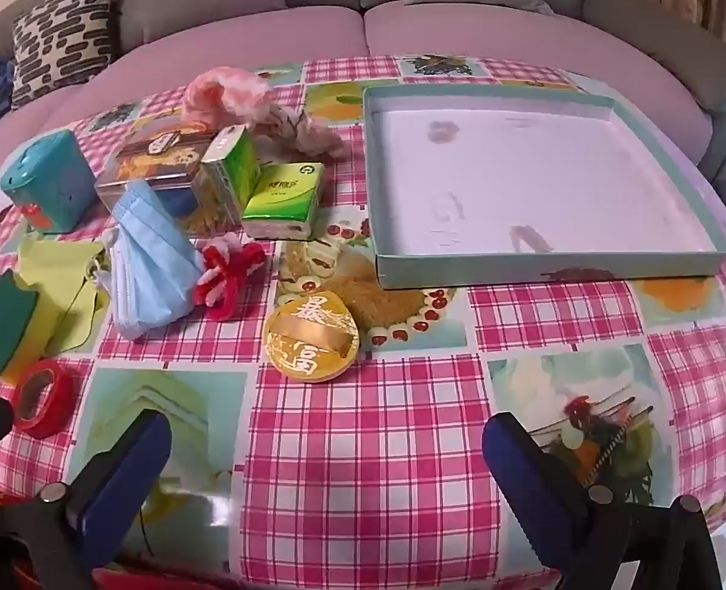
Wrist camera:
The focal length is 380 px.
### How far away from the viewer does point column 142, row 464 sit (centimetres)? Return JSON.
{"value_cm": 8.1}

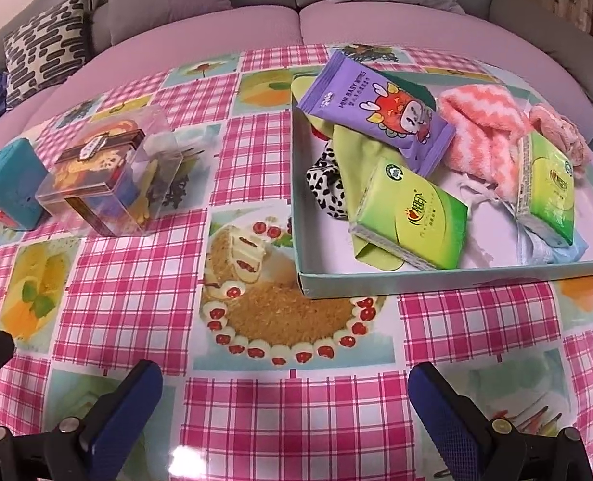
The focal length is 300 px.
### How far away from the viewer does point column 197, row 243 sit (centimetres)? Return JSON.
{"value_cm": 20.2}

